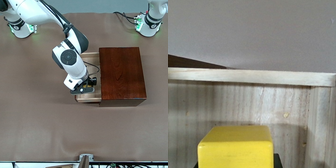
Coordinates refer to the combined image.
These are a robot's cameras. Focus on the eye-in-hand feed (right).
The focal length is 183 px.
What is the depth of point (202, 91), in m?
0.169
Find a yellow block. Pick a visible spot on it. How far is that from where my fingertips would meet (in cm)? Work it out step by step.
Where the fingertips would meet: pixel (240, 162), depth ≈ 16.4 cm
Yellow block: pixel (236, 164), depth ≈ 12.0 cm
Forward = object depth - fingertip depth = 12.0 - 16.4 = -4.4 cm
Right of the fingertips ≈ 0.1 cm
Down from the fingertips ≈ -1.5 cm
Straight-line distance = √(forward² + right² + down²) = √((-4.4)² + 0.1² + (-1.5)²) = 4.6 cm
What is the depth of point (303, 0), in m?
0.288
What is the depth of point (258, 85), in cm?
17.1
